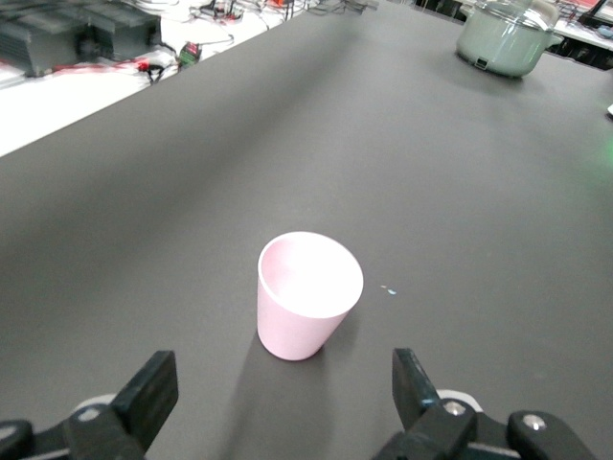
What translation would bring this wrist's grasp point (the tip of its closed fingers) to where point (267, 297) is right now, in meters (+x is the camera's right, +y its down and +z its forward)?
(-0.017, -0.021, 0.079)

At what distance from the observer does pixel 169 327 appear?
0.29m

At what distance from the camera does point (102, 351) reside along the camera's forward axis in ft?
0.88

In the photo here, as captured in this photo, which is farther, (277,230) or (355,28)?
(355,28)

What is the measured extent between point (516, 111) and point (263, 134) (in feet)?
2.18

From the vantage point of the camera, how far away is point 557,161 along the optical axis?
28.01 inches

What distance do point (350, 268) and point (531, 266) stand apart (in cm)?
30.1

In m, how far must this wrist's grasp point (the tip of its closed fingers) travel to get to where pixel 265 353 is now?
0.14

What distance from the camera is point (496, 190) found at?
1.883ft

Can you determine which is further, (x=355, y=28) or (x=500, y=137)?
(x=355, y=28)

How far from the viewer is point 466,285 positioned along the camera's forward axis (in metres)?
0.41

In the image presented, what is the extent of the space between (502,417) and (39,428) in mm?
333

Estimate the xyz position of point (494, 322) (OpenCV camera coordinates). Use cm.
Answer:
(18.8, 9.0, 37.5)

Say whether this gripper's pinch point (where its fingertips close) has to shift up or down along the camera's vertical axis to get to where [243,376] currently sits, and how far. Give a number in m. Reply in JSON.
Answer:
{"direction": "down", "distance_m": 0.045}

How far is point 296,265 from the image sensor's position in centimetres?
29.6

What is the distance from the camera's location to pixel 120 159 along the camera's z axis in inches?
16.78

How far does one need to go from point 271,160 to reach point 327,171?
0.08 metres

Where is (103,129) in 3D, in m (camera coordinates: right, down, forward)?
(-0.257, -0.130, 0.461)

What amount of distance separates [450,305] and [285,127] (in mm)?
350

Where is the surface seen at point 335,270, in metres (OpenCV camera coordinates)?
(0.020, 0.028, 0.289)

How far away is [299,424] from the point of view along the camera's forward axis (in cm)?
26.3

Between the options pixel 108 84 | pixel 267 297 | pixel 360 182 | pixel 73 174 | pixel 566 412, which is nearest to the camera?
pixel 267 297

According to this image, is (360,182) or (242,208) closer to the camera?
(242,208)

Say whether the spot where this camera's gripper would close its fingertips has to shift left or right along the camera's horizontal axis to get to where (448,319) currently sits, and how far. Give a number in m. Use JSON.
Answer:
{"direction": "right", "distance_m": 0.147}

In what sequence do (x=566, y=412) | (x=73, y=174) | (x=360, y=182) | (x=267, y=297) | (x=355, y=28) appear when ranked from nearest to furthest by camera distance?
(x=267, y=297)
(x=566, y=412)
(x=73, y=174)
(x=360, y=182)
(x=355, y=28)

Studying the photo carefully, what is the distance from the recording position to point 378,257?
406mm

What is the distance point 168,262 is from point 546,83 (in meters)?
1.27
